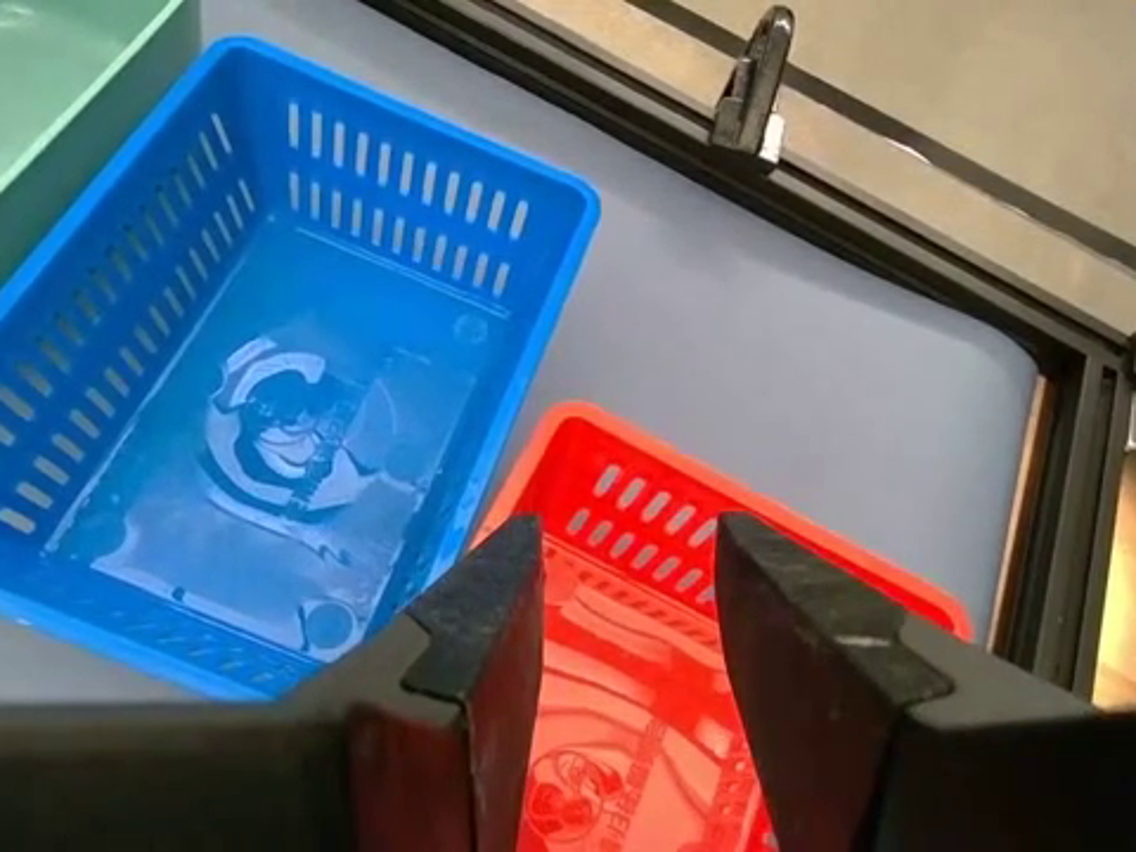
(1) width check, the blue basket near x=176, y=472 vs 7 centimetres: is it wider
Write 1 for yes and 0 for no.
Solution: 1
